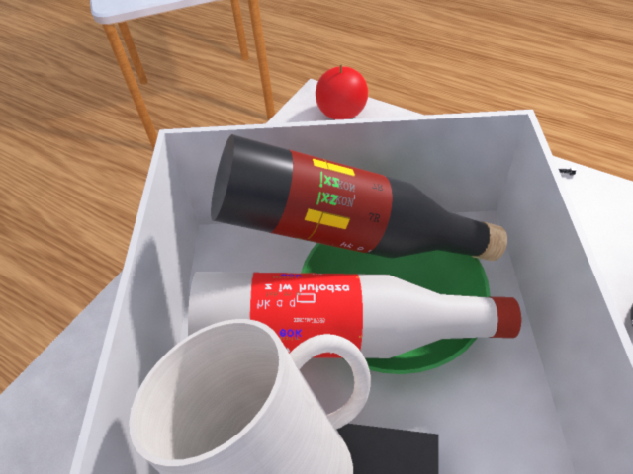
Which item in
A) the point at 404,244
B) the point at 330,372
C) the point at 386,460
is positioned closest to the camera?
the point at 386,460

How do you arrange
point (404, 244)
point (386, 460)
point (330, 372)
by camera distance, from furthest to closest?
1. point (330, 372)
2. point (404, 244)
3. point (386, 460)

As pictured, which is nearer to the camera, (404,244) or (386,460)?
(386,460)

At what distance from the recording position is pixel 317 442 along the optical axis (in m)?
0.283

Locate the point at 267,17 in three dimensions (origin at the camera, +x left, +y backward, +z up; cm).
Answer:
(19.9, -212.0, 89.6)

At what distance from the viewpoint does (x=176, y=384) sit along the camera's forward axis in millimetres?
311

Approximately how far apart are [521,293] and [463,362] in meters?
0.085

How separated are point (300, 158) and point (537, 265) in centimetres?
20.5

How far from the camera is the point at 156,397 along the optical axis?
0.298 meters

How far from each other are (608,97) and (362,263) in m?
1.596

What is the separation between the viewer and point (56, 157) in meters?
1.666

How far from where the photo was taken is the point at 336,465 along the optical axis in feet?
0.987

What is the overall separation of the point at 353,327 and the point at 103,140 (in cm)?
158.2

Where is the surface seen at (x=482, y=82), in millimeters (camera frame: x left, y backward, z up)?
(-565, -1776, 528)

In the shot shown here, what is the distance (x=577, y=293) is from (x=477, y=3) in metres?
2.060

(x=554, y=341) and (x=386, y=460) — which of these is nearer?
(x=386, y=460)

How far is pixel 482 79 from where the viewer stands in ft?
5.858

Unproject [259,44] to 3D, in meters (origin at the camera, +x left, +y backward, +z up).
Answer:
(0.163, -1.491, 0.551)

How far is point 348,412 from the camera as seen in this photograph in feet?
1.061

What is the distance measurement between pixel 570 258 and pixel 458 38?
1808mm

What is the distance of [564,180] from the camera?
20.68 inches

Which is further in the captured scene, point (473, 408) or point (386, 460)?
point (473, 408)

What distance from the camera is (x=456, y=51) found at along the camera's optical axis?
1894mm
